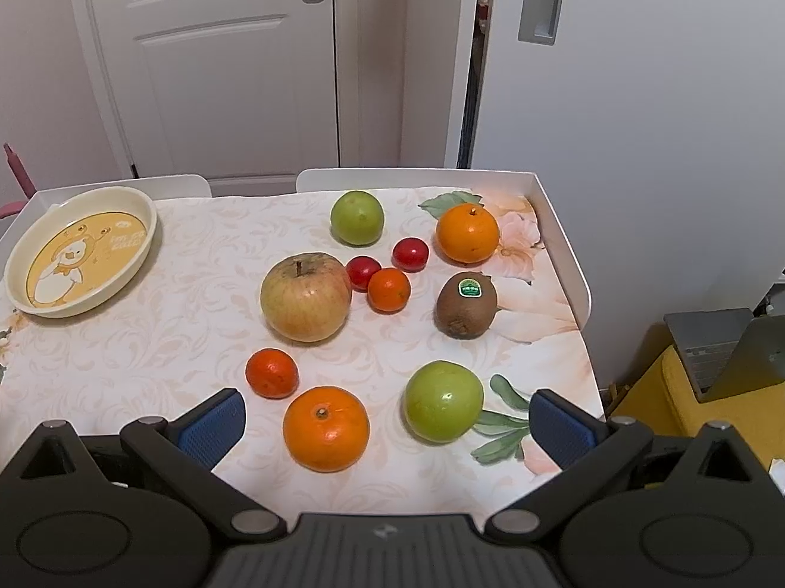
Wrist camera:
Operator: In a camera coordinate system whose z axis points into the scene, would the green apple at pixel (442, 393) sit at a higher z than the laptop? Format: JSON
Robot: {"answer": "no"}
Operator: To start with the leftmost of the two items in the image, which should the arm pick up, the laptop or the green apple? Format: JSON
Robot: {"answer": "the green apple"}
Operator: Starting from the centre of the picture, which direction leads toward the cream bowl at pixel (85, 248), left or right? Format: JSON
Robot: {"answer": "left"}
Operator: If image x increased to the left instead, would the x of the kiwi minus the x of the laptop be negative or positive? Format: JSON
Robot: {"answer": "positive"}
Operator: With +z pointing forward from the camera, does the laptop have the lesser z coordinate compared with the green apple? Format: JSON
Robot: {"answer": "no"}
Operator: If the robot turns its camera a little to the left, does the cream bowl at pixel (85, 248) move toward the middle of the view? Format: JSON
Robot: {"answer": "yes"}
